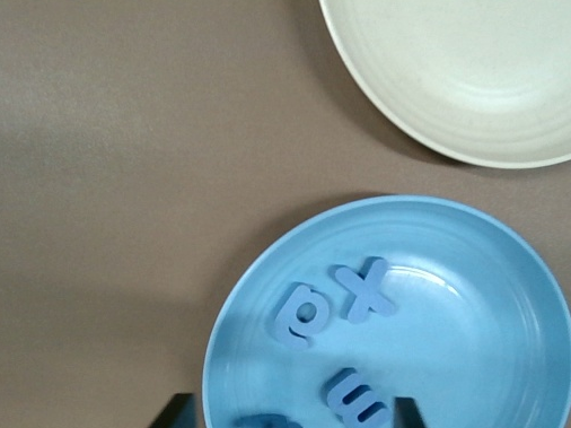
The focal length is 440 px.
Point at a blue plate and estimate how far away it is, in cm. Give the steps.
Location: (474, 339)
Edges: (206, 416), (563, 295)
Size in the image = √((563 − 206)² + (416 − 295)²) = 377 px
Real size ≈ 19.4 cm
Distance from the camera = focal length × real size ÷ size in the image = 440 × 19.4 ÷ 377 = 22.6 cm
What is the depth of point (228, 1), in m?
0.21
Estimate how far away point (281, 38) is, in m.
0.22
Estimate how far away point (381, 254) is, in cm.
23.3
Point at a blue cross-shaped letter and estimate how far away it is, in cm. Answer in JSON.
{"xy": [369, 299], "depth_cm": 23.3}
